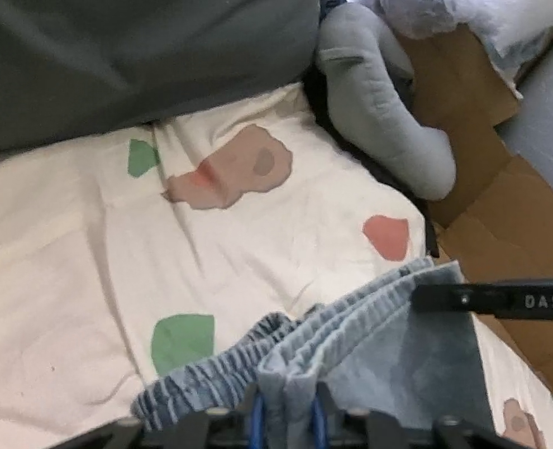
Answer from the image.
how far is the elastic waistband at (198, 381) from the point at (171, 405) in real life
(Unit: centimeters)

1.7 centimetres

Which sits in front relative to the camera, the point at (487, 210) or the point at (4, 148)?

The point at (4, 148)

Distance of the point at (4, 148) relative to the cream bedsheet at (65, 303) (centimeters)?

16.4 centimetres

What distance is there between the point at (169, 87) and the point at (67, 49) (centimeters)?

11.6 centimetres

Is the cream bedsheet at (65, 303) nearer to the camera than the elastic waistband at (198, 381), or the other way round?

The elastic waistband

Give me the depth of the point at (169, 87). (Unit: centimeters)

38.1 centimetres

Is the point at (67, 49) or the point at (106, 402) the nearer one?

The point at (106, 402)

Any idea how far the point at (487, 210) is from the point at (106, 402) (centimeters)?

65.3 centimetres

